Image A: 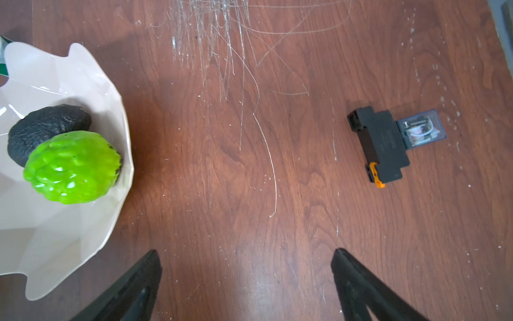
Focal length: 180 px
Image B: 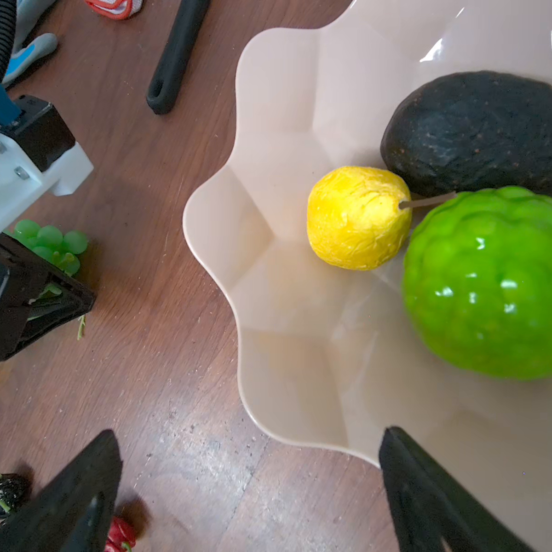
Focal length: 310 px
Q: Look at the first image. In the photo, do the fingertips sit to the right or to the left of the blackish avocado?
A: Right.
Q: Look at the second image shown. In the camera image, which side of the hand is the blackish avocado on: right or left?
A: Right.
